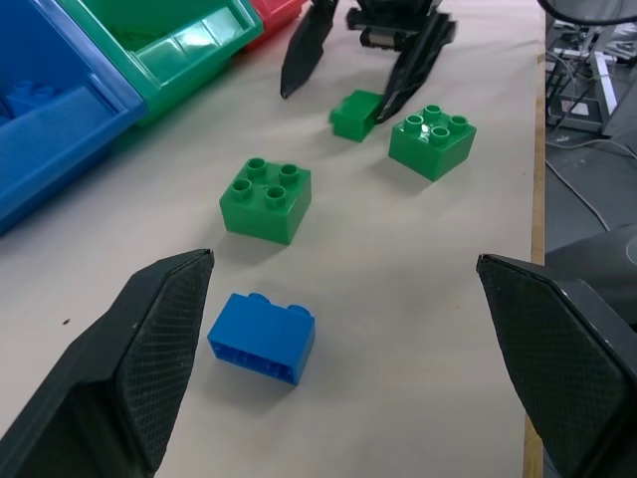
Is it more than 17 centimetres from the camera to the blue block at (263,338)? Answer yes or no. no
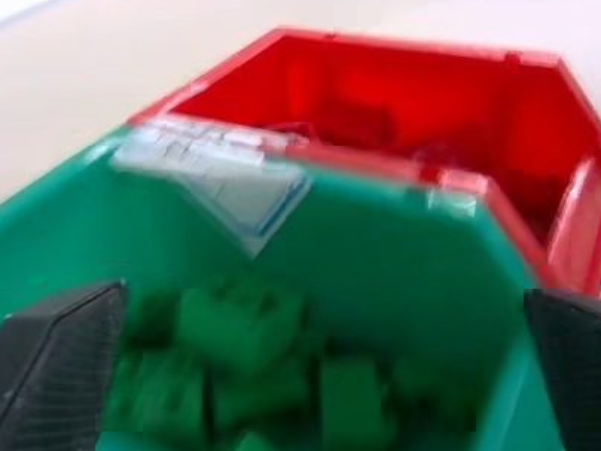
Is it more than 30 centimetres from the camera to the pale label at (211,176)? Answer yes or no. no
